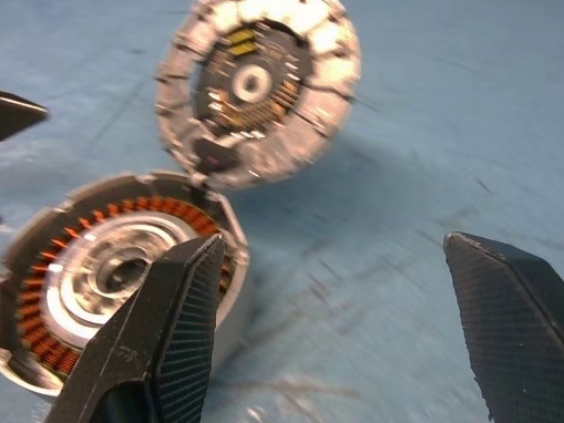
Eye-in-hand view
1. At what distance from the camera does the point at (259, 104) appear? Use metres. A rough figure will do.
0.19 metres.
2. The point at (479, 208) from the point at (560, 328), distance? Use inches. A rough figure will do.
6 inches.
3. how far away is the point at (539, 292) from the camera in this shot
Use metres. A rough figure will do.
0.07 metres.
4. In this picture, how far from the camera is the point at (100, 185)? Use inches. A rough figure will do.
7 inches.
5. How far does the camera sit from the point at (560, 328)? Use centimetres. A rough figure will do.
7 centimetres.
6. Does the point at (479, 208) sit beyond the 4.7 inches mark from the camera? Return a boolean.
True
